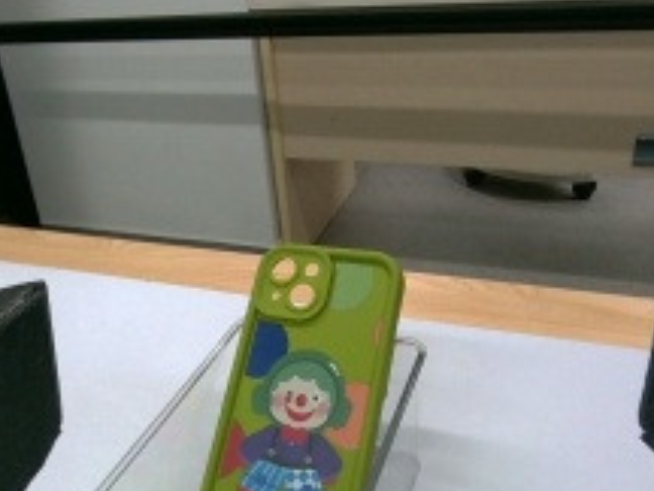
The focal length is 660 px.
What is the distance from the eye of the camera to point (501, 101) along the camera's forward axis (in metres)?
1.414

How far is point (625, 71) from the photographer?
1.304 metres

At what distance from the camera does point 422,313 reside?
49.4cm

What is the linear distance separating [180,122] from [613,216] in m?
1.257

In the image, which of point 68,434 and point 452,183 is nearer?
point 68,434

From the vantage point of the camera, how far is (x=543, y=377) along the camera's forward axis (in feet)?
1.300

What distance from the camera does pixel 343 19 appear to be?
3.672 feet

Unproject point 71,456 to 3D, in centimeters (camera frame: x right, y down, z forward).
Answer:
(-14.4, 11.9, 35.9)

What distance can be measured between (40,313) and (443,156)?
148.6 centimetres

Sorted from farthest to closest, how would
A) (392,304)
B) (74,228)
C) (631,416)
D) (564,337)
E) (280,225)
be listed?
1. (74,228)
2. (280,225)
3. (564,337)
4. (631,416)
5. (392,304)

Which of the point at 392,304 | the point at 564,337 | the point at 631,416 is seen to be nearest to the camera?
the point at 392,304

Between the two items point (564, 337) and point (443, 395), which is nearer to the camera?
point (443, 395)

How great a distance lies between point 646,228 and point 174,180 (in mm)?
1307

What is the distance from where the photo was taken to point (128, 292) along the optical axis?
0.518 metres

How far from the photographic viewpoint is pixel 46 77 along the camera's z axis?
1.746 meters

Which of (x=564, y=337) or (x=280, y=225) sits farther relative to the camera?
(x=280, y=225)

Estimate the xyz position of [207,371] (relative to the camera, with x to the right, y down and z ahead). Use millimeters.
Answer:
(-57, 60, 310)

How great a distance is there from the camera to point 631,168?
1390 millimetres

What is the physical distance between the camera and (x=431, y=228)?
195.6 centimetres

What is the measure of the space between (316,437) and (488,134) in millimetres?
1263

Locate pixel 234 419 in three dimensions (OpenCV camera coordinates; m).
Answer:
(-0.044, 0.083, 0.309)

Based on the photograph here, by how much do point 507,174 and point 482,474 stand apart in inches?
73.03

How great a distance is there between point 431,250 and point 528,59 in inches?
25.08
